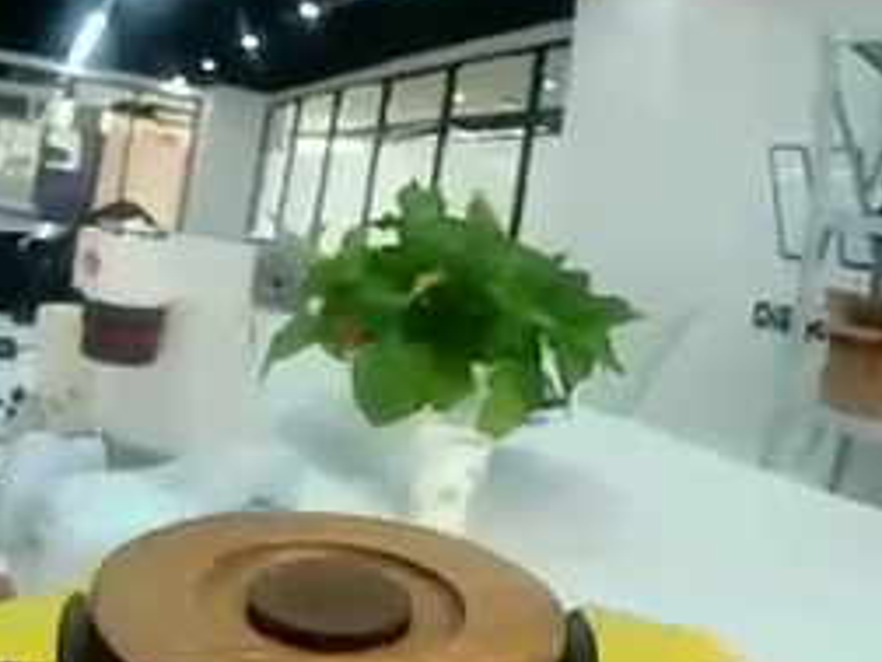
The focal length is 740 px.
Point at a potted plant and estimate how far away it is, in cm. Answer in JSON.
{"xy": [449, 341], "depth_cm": 69.7}
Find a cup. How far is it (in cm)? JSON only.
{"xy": [124, 373], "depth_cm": 59.6}
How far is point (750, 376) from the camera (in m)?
2.598
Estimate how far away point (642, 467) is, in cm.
90.2
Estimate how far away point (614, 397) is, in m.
3.046
